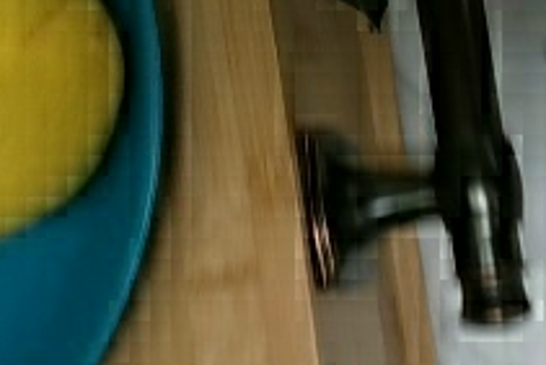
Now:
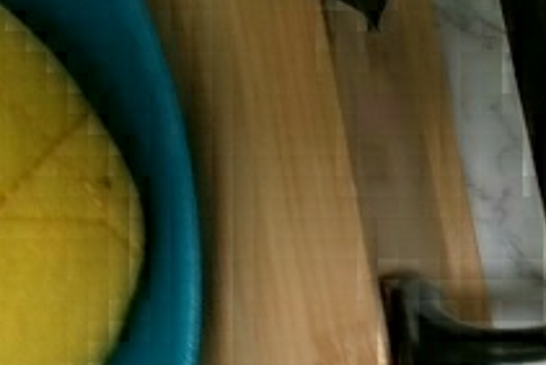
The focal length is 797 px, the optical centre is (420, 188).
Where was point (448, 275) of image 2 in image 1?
[374, 149]
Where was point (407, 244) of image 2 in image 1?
[329, 112]
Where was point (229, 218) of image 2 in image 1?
[186, 73]
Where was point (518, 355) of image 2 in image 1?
[400, 188]
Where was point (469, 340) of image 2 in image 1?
[363, 176]
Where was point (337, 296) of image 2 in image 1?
[261, 129]
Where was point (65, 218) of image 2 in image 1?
[71, 51]
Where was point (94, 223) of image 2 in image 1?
[89, 58]
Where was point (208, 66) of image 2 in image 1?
out of view
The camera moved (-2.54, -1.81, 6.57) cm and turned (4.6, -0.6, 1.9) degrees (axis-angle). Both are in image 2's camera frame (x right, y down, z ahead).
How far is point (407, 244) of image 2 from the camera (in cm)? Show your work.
In image 1: (329, 112)
Lens distortion: small
Without the rotation = (329, 112) rotated by (-4.6, 0.6, -1.9) degrees = (336, 179)
Disparity in x = 336 − 407 = -71 px
Pixels from centre = 336 − 420 = -84 px
Depth = (focal length × move right − pixels from centre × move ahead) ÷ disparity = (797 × (-2.54) − (-84) × 6.57) ÷ (-71) = (-2024.38 − (-551.88)) ÷ (-71) = -1472.5 ÷ (-71) = 20.7 cm
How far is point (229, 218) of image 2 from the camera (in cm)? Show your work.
In image 1: (186, 73)
Lens distortion: small
Without the rotation = (186, 73) rotated by (-4.6, 0.6, -1.9) degrees = (194, 146)
Disparity in y = 146 − 218 = -72 px
Pixels from centre = 146 − 188 = -42 px
Depth = (focal length × move down − pixels from centre × move ahead) ÷ disparity = (797 × (-1.81) − (-42) × 6.57) ÷ (-72) = (-1442.57 − (-275.94)) ÷ (-72) = -1166.63 ÷ (-72) = 16.2 cm
